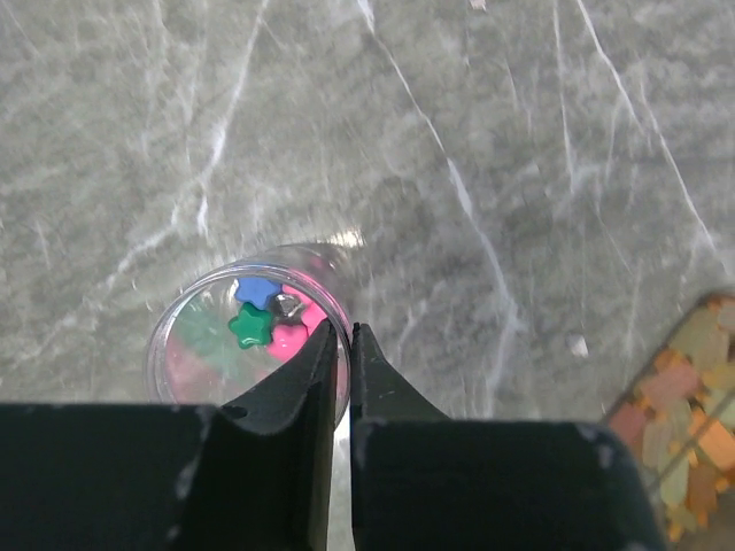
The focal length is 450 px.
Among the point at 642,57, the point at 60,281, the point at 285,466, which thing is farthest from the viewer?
the point at 60,281

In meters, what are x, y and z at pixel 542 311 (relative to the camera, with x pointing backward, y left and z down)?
(-0.249, -0.098, 0.018)

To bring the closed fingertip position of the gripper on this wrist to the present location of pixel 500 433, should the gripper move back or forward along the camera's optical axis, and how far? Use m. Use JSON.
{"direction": "back", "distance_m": 0.116}

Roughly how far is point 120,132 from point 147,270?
0.256ft

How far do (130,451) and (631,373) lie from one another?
27.8cm

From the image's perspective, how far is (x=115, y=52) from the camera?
24.4 cm

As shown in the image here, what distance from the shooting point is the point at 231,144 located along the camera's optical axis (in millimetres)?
247

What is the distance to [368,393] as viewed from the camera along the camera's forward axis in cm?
8.8

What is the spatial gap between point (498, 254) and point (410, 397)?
0.177m

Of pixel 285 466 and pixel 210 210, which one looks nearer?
pixel 285 466

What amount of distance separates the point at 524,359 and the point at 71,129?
0.935ft

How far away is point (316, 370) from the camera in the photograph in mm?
101

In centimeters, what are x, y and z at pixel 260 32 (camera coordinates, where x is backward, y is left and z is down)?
(-24.0, 5.7, -13.2)

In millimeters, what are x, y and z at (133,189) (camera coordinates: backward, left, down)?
(-251, 131, -50)

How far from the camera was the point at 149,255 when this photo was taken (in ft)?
0.835

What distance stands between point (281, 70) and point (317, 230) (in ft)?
0.289

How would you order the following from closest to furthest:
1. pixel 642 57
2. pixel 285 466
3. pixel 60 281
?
pixel 285 466, pixel 642 57, pixel 60 281

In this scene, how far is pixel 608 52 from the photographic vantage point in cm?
23.4

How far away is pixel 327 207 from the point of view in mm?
248

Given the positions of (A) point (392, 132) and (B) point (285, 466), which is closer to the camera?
(B) point (285, 466)

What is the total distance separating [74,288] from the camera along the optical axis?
258 millimetres

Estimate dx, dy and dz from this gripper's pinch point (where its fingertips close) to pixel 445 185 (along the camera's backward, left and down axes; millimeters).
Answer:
(-95, -49, -68)

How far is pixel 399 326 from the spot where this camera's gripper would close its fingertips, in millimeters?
107

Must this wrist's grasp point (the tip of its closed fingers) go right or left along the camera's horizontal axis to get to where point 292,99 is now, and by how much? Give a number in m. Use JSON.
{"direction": "left", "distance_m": 0.034}

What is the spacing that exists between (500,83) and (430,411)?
21.2 cm

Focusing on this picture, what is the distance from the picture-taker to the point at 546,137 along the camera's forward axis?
240mm

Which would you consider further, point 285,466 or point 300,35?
point 300,35
